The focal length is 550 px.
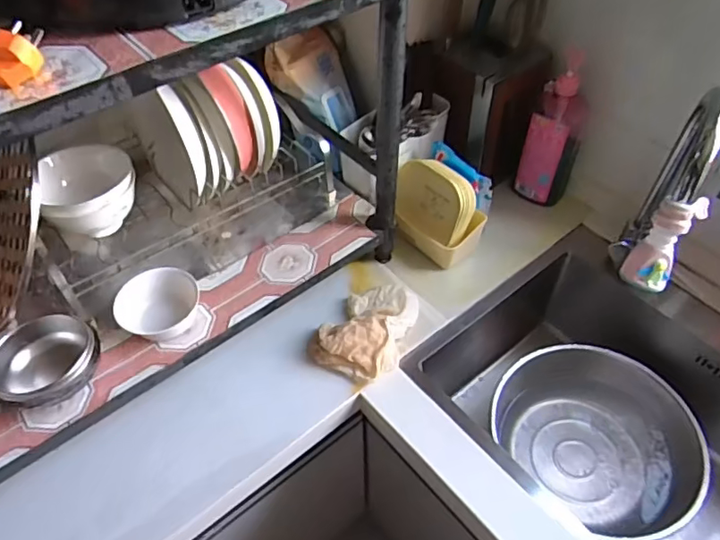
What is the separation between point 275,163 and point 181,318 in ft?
0.91

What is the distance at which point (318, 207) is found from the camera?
3.042 ft

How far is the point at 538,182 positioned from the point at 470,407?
42.6 centimetres

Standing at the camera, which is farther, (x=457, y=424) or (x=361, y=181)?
(x=361, y=181)

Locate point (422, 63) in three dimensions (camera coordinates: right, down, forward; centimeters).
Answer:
(10.9, -35.8, 98.4)

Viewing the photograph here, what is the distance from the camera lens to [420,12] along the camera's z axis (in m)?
0.92

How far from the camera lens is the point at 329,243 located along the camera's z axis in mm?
861

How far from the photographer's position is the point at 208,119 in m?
0.75

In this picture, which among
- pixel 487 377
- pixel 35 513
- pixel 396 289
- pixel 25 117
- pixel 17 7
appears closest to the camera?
pixel 25 117

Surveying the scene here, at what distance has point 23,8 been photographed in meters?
0.53

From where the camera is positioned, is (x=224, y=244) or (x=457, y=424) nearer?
(x=457, y=424)

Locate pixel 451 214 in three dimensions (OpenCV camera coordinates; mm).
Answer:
(150, -91, 917)

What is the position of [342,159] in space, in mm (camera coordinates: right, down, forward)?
(-30, -184, 943)

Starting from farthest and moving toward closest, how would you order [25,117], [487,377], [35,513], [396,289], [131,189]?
[487,377] → [396,289] → [131,189] → [35,513] → [25,117]

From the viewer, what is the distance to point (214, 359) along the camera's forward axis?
795mm

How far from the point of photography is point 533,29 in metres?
0.91

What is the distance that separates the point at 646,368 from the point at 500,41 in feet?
1.91

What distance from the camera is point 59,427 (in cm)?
66.1

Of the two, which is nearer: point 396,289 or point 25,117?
point 25,117

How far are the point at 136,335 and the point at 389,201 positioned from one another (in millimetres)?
407

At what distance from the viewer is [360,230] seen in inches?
34.67

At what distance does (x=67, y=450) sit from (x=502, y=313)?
0.72 m

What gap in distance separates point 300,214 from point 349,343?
0.843ft
